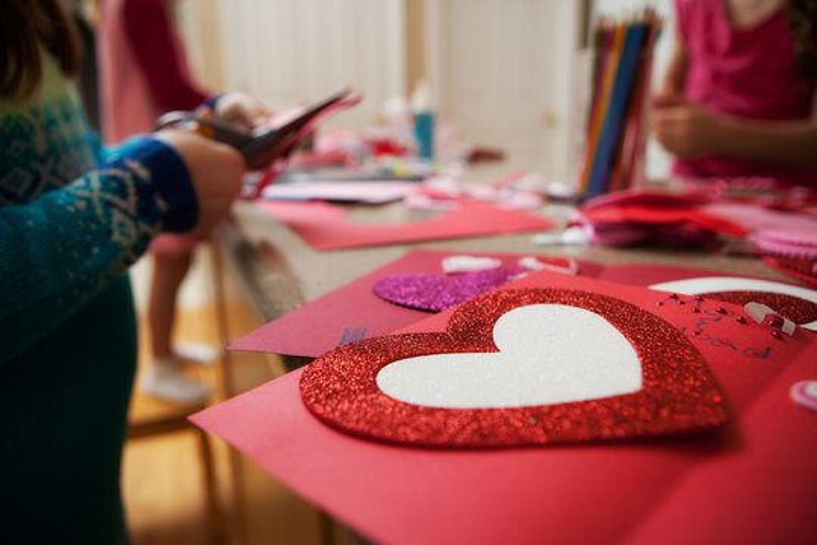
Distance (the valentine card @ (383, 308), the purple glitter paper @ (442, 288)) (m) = 0.031
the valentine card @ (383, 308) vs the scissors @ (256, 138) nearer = valentine card
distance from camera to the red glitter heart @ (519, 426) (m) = 0.182
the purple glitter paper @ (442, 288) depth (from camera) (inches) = 11.6
